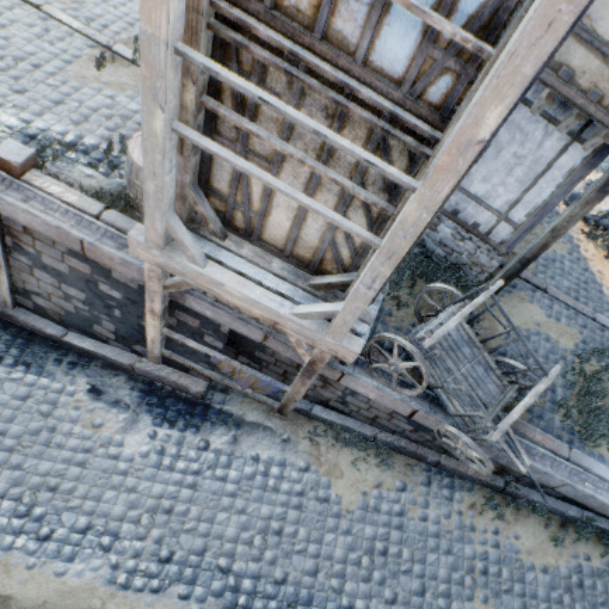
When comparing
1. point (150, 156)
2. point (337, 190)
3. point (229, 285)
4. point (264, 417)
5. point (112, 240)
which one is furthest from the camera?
point (264, 417)

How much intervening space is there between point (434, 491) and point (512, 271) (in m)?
4.81

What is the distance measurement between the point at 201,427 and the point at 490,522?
6126 millimetres

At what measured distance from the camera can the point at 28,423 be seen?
8.73m

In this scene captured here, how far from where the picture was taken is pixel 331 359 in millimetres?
7401

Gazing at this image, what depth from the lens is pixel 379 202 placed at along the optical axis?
5.39 meters

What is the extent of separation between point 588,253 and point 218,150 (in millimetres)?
10742

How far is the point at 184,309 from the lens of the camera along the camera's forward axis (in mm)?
8135

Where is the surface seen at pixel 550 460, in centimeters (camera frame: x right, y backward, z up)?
(453, -754, -288)

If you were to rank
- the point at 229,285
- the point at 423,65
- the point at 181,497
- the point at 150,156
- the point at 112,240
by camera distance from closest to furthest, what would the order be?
the point at 423,65 → the point at 150,156 → the point at 229,285 → the point at 112,240 → the point at 181,497

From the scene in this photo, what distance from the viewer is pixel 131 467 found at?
842 centimetres

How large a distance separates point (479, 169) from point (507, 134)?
751 mm

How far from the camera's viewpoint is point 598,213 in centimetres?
1206

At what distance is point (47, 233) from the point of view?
7.71m

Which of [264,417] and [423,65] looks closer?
[423,65]

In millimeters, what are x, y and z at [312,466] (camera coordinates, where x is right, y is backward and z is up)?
(175, -8703, -3253)

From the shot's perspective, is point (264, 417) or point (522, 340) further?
point (264, 417)

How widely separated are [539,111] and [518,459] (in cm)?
561

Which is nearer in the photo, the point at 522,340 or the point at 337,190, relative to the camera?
the point at 337,190

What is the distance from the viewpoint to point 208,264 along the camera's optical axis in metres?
6.59

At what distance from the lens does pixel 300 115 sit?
4.39m

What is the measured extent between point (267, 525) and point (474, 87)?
7.49 metres

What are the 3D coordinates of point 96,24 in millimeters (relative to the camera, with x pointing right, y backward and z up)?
(-4153, -10386, 5625)
